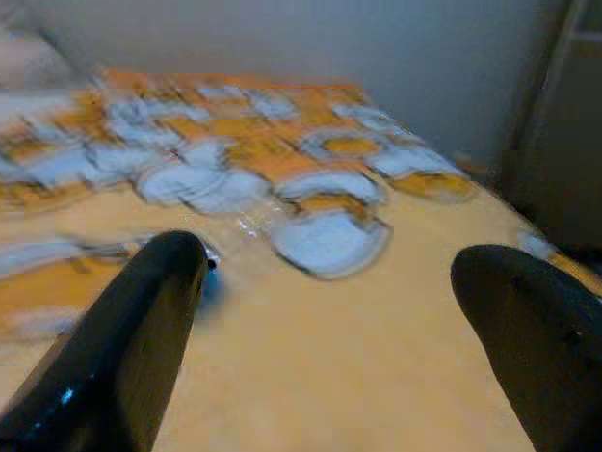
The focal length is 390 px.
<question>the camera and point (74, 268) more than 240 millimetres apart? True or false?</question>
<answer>True</answer>
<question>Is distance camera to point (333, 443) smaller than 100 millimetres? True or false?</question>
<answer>False</answer>
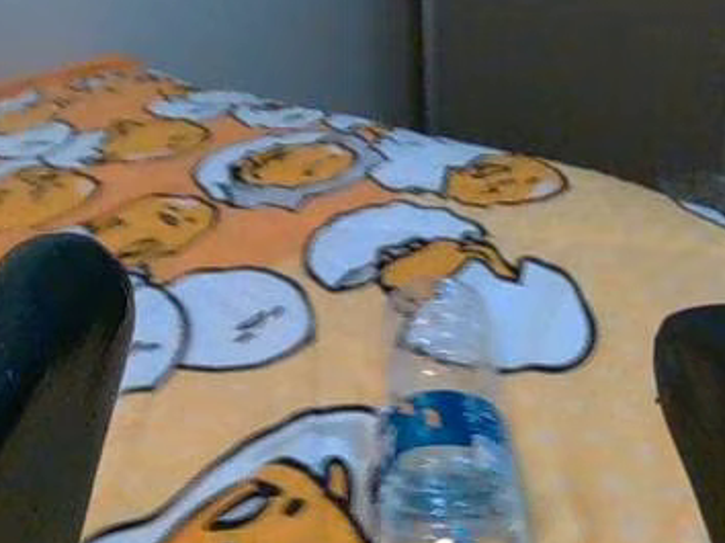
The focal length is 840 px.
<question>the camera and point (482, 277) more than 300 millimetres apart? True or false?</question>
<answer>True</answer>
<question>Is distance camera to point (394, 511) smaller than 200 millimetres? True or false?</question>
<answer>False</answer>
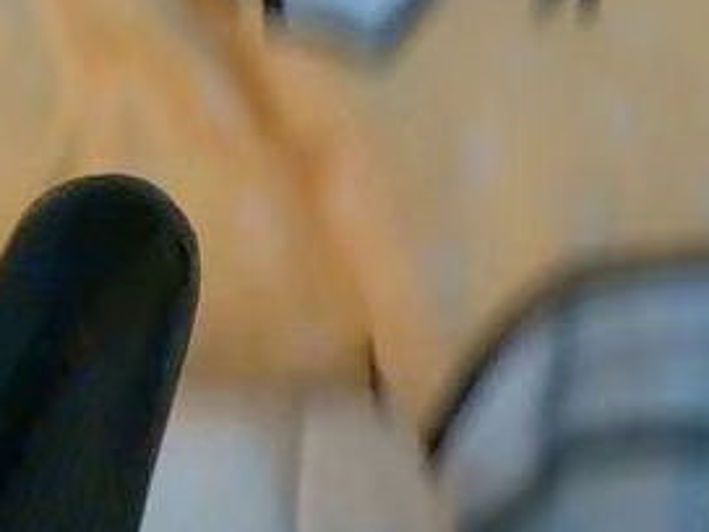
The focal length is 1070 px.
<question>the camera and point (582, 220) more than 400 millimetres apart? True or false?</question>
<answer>False</answer>
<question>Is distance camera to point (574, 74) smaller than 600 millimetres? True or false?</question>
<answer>True</answer>
